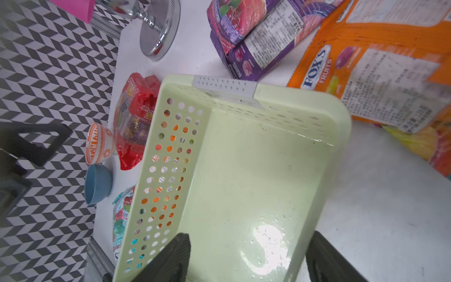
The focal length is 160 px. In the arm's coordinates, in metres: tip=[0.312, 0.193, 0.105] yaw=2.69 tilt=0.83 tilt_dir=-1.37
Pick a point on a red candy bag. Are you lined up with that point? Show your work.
Red candy bag: at (135, 108)
Going straight down, the gripper lands at: (286, 209)
Error right in the picture ≈ -0.268 m
Error up in the picture ≈ 0.154 m
Picture right, in the arm's axes = (cos(yaw), sin(yaw)) = (cos(2.69), sin(2.69)) = (-0.900, 0.436)
Picture up, in the arm's axes = (-sin(yaw), cos(yaw)) = (-0.436, -0.900)
Move = error right × picture right + error up × picture up = -0.268 × (-0.900, 0.436) + 0.154 × (-0.436, -0.900) = (0.174, -0.255) m
New position = tip + move = (0.312, 0.193) + (0.174, -0.255) = (0.486, -0.062) m
Distance to move = √(0.174² + (-0.255)²) = 0.309 m
Lined up (within 0.02 m)? 0.309 ≥ 0.02, so no
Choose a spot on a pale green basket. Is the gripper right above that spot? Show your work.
Pale green basket: at (238, 185)
Going straight down, the gripper lands at: (286, 209)
Error right in the picture ≈ -0.063 m
Error up in the picture ≈ 0.022 m
Picture right, in the arm's axes = (cos(yaw), sin(yaw)) = (cos(2.69), sin(2.69)) = (-0.900, 0.436)
Picture up, in the arm's axes = (-sin(yaw), cos(yaw)) = (-0.436, -0.900)
Move = error right × picture right + error up × picture up = -0.063 × (-0.900, 0.436) + 0.022 × (-0.436, -0.900) = (0.047, -0.047) m
New position = tip + move = (0.312, 0.193) + (0.047, -0.047) = (0.359, 0.146) m
Distance to move = √(0.047² + (-0.047)²) = 0.066 m
Lined up (within 0.02 m)? 0.066 ≥ 0.02, so no
